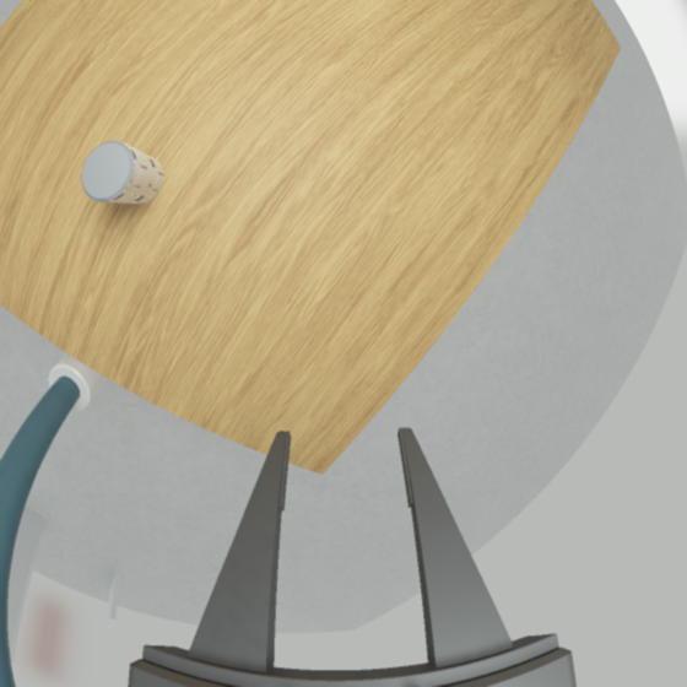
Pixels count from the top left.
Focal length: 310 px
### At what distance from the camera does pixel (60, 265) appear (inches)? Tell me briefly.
12.4 in from the camera.

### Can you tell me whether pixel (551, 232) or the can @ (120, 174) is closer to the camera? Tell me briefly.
The can @ (120, 174) is closer to the camera.

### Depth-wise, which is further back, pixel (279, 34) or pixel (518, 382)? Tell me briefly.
Looks like pixel (518, 382).

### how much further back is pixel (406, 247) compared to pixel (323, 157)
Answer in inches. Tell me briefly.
Close to 3.5 in.

